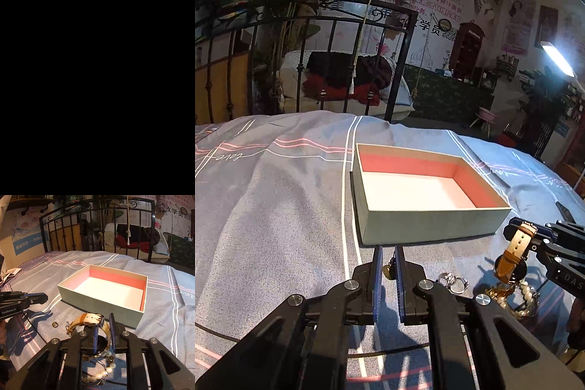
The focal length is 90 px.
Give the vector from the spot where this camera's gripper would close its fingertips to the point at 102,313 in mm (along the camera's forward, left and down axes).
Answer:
(53, -1, 7)

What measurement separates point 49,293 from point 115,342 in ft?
0.84

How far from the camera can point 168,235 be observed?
1.33 metres

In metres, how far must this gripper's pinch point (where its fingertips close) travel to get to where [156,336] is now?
0.11

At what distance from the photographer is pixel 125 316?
156 millimetres

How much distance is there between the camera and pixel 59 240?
90.4 centimetres

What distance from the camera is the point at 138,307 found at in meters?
0.21

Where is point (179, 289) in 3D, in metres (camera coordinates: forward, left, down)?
(0.229, -0.284, -0.009)

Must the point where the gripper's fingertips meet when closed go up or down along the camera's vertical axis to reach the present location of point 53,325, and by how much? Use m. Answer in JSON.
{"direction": "down", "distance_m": 0.034}

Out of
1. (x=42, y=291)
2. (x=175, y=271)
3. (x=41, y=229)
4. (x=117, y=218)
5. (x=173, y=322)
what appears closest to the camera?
(x=173, y=322)

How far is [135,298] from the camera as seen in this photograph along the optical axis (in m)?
0.23

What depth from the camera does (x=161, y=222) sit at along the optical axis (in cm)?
141.1

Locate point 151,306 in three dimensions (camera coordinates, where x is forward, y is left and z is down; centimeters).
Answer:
(20.3, -13.4, 3.6)

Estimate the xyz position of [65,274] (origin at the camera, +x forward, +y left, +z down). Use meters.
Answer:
(0.346, 0.127, -0.072)

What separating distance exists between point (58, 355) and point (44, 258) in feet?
2.54

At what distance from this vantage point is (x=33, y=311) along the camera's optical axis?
0.20 meters

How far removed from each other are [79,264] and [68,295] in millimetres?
243

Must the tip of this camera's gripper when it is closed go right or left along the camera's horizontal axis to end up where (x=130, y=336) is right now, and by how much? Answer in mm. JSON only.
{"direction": "right", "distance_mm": 20}

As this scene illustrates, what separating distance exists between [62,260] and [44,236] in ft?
2.75

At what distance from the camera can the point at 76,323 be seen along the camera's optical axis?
0.10 m

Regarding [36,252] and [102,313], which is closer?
[102,313]

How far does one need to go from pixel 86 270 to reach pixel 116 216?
7.990 ft

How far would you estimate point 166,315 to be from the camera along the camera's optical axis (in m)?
0.17

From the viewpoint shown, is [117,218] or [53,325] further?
[117,218]

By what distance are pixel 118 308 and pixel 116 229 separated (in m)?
1.68

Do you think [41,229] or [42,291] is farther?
[41,229]

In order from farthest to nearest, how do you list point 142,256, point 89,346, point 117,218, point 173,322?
1. point 117,218
2. point 142,256
3. point 173,322
4. point 89,346
